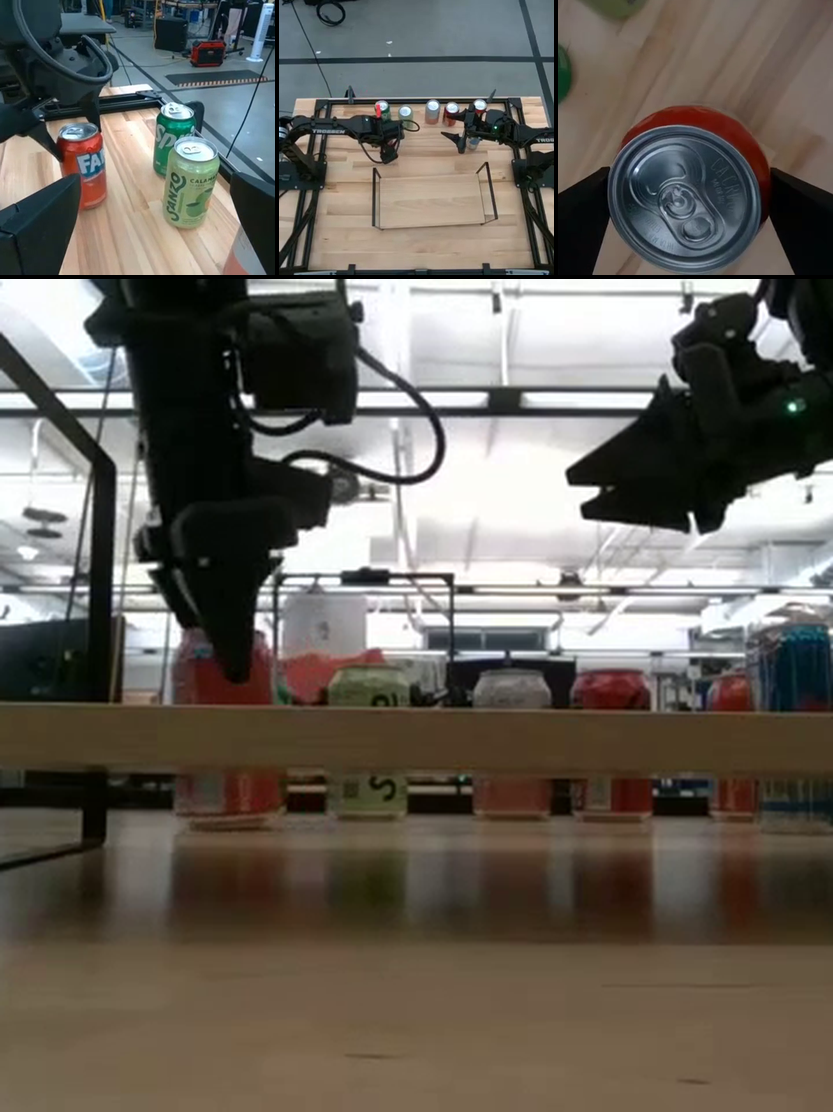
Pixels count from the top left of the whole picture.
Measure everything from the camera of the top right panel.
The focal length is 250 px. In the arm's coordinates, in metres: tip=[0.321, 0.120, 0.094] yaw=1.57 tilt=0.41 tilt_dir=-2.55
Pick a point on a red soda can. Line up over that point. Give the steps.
Red soda can: at (684, 197)
Going straight down, the gripper lands at: (689, 181)
Error right in the picture ≈ 0.001 m
Error up in the picture ≈ -0.001 m
Picture right, in the arm's axes = (cos(yaw), sin(yaw)) = (cos(1.57), sin(1.57)) = (0.001, 1.000)
Picture up, in the arm's axes = (-sin(yaw), cos(yaw)) = (-1.000, 0.001)
Move = error right × picture right + error up × picture up = 0.001 × (0.001, 1.000) + (-0.001) × (-1.000, 0.001) = (0.001, 0.001) m
New position = tip + move = (0.321, 0.120) + (0.001, 0.001) = (0.322, 0.121) m
Length of the move = √(0.001² + 0.001²) = 0.001 m
Lined up before moving (within 0.02 m)? 0.001 < 0.02, so yes
